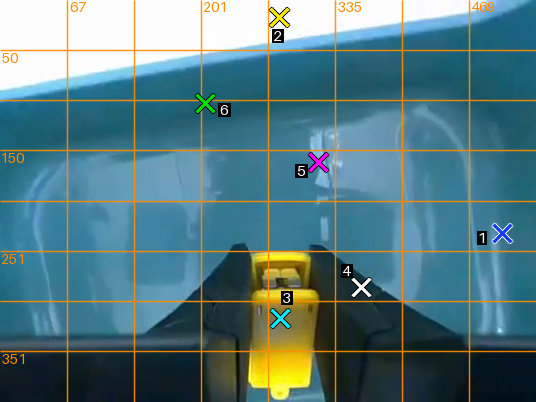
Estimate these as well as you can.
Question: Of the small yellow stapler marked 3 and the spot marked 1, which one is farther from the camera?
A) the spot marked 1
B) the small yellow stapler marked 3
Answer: A)

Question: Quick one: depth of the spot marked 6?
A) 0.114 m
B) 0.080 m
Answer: A)

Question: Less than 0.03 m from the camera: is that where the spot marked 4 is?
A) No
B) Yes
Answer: A)

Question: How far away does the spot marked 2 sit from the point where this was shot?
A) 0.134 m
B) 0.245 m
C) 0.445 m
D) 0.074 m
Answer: A)

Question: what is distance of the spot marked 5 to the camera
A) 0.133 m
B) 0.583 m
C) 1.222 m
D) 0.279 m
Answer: A)

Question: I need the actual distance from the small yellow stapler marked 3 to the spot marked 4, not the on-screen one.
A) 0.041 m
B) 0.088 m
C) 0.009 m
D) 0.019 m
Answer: D)

